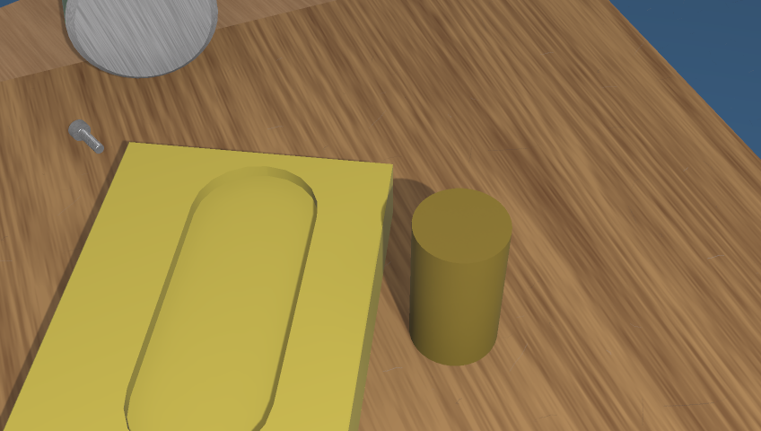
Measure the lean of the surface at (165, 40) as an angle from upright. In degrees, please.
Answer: 0 deg
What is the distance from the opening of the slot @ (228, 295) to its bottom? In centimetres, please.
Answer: 0.6 cm
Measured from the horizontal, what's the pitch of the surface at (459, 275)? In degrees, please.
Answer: 90 deg
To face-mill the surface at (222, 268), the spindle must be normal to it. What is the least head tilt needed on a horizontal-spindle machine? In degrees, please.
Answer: 90 deg
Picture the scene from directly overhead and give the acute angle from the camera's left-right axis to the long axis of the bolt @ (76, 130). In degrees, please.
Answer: 47 deg
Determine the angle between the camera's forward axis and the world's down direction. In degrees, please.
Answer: 42 deg
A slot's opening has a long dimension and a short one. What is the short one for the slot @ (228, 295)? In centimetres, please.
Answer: 5.3 cm
